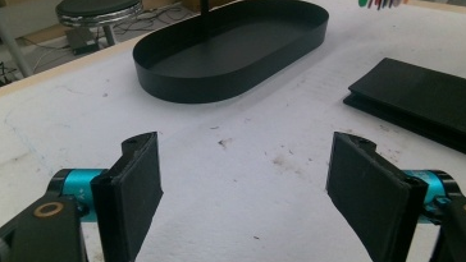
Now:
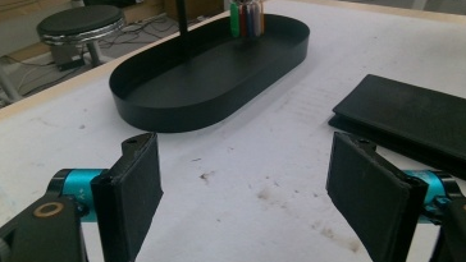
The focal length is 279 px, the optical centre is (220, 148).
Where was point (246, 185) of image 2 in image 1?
[262, 152]
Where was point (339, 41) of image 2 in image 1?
[358, 28]
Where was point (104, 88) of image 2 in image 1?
[126, 61]
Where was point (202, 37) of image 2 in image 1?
[222, 19]
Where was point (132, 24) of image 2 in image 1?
[147, 12]
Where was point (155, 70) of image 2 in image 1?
[175, 47]
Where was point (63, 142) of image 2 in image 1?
[87, 107]
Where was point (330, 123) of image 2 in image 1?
[345, 101]
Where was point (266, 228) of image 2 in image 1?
[280, 189]
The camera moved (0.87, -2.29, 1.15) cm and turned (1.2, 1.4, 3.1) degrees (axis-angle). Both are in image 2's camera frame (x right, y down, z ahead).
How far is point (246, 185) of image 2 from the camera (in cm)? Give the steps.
In image 1: (262, 152)
Lens distortion: small
Without the rotation = (262, 152) rotated by (-1.2, -1.4, -3.1) degrees = (255, 156)
Shift in y = 156 - 185 = -29 px
Pixels from centre = 156 - 148 = 8 px
Depth = (focal length * move down - pixels from centre * move ahead) / shift = (279 * (-2.29) - 8 * 1.15) / (-29) = (-638.91 - 9.2) / (-29) = -648.11 / (-29) = 22.3 cm
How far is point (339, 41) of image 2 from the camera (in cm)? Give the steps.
In image 1: (358, 28)
Lens distortion: small
Without the rotation = (358, 28) rotated by (-1.2, -1.4, -3.1) degrees = (342, 29)
Shift in y = 29 - 41 = -12 px
Pixels from centre = 29 - 148 = -119 px
Depth = (focal length * move down - pixels from centre * move ahead) / shift = (279 * (-2.29) - (-119) * 1.15) / (-12) = (-638.91 - (-136.85)) / (-12) = -502.06 / (-12) = 41.8 cm
